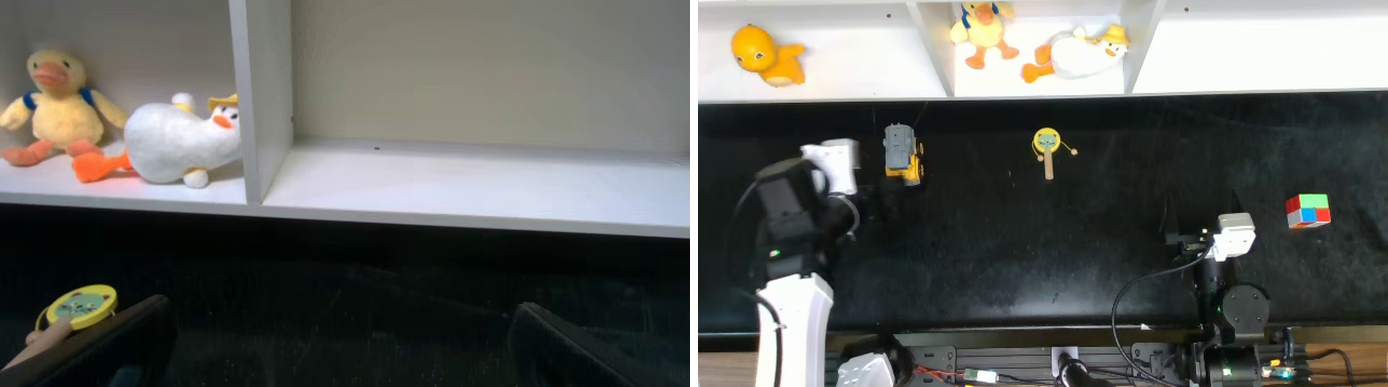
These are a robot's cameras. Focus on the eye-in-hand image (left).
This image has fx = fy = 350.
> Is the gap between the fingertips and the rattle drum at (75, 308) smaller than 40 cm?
yes
